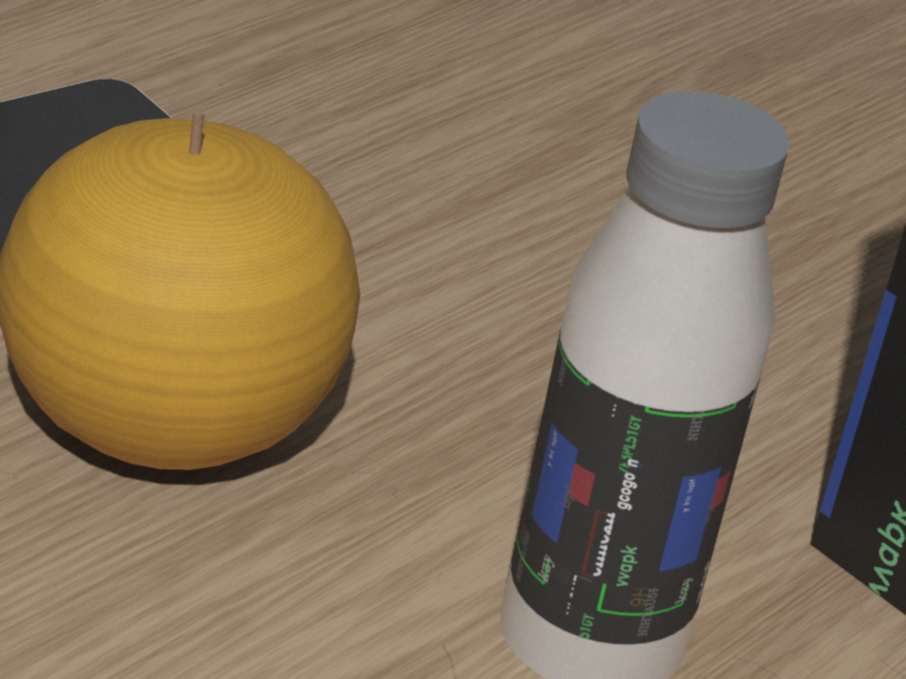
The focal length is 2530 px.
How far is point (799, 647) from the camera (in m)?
0.574
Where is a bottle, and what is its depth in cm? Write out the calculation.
Position in the image: (648, 397)
Edge pixels: (552, 368), (750, 412)
Apparent span = sqrt((750 - 552)^2 + (412 - 368)^2) = 203 px
Actual span: about 4.2 cm
Distance = focal length * actual span / apparent span = 2530 * 4.2 / 203 = 52.3 cm
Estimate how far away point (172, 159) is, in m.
0.559
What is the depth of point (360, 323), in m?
0.653
